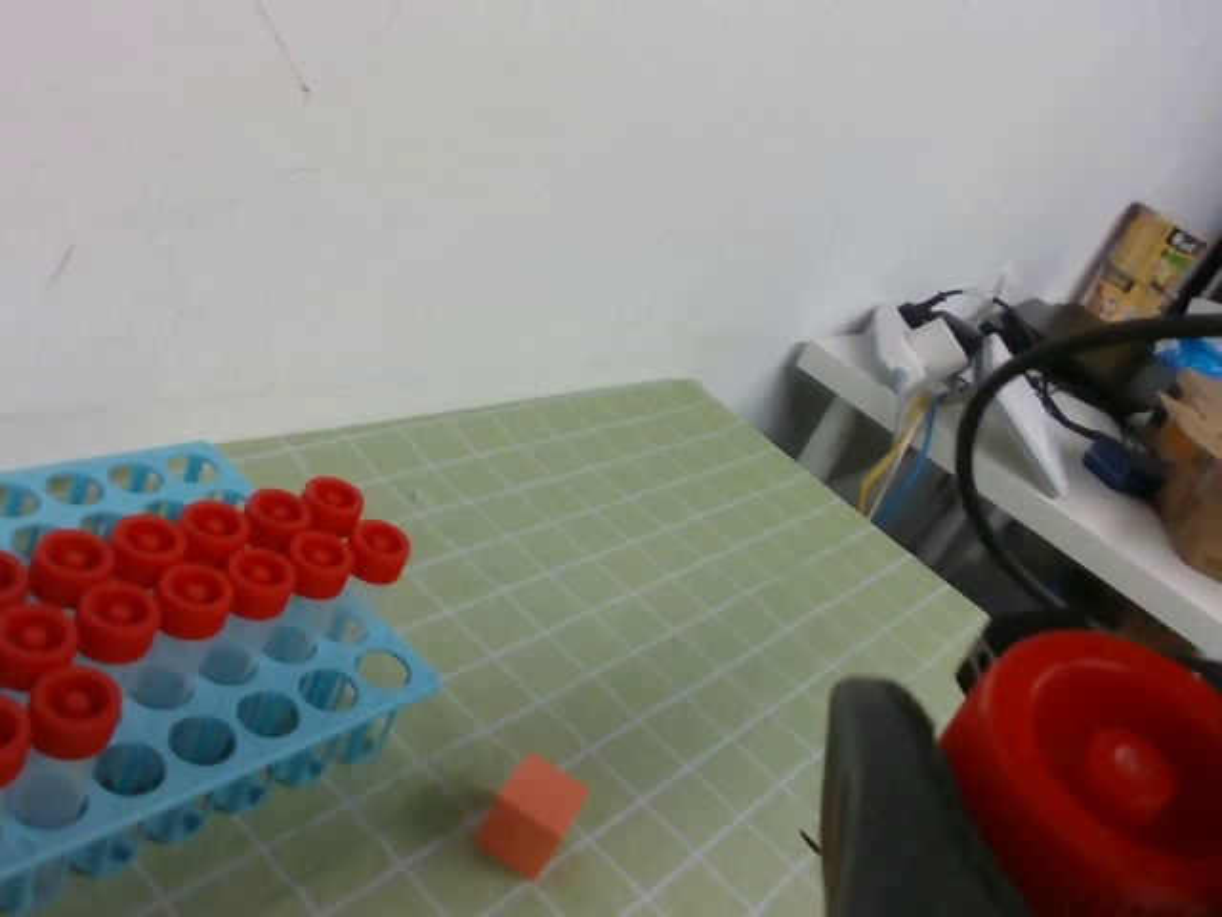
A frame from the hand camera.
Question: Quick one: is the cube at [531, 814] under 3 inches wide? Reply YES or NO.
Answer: YES

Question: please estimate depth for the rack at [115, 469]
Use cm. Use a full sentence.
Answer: The rack at [115, 469] appears at a camera distance of 57.7 centimeters.

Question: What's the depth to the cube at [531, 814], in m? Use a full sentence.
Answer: The cube at [531, 814] lies at roughly 0.518 meters from the camera.

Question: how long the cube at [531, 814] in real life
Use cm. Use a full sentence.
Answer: In the real world, the longest dimension of the cube at [531, 814] is about 4.9 centimeters.

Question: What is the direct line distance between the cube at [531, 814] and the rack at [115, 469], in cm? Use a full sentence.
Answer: Measured point to point, the cube at [531, 814] and the rack at [115, 469] are 26.6 centimeters apart.

